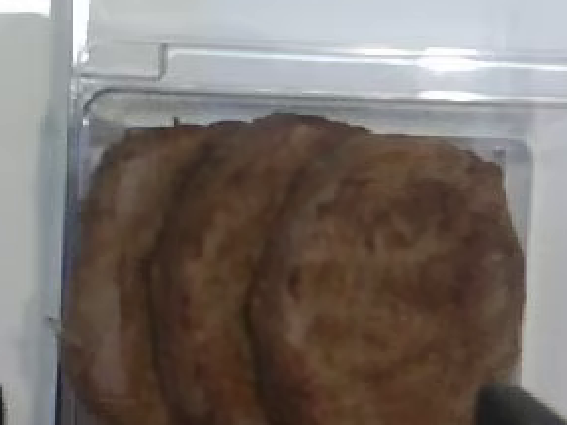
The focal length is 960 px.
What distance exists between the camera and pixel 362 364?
0.228 m

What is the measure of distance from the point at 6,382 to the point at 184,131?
3.68 inches

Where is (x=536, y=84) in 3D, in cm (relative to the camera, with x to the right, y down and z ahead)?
(6.2, -3.2, 24.4)

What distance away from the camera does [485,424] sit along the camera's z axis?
4.43 inches

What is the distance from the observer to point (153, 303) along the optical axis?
0.214 m

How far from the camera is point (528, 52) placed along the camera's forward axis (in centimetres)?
28.3

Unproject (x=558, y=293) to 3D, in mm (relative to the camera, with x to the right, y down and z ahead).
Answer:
(80, 24, 285)

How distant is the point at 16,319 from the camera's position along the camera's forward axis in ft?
0.875

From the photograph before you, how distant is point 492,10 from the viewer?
28.1cm

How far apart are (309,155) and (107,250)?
0.053 metres

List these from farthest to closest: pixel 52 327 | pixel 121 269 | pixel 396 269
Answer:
1. pixel 52 327
2. pixel 396 269
3. pixel 121 269

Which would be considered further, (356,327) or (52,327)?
(52,327)

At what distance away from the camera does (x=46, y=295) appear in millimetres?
267

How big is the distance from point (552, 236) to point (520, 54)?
5.3cm

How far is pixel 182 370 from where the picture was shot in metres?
0.213

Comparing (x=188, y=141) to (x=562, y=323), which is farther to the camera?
(x=562, y=323)

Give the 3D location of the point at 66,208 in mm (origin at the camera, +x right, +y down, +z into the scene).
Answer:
(-55, -1, 243)

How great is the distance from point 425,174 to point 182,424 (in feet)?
0.279

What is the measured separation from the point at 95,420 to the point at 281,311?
0.050 metres

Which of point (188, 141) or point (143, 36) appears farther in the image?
point (143, 36)

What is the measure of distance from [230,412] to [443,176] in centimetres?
8.0

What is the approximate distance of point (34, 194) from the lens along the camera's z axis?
26.6 centimetres

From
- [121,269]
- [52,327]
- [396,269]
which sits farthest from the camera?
[52,327]
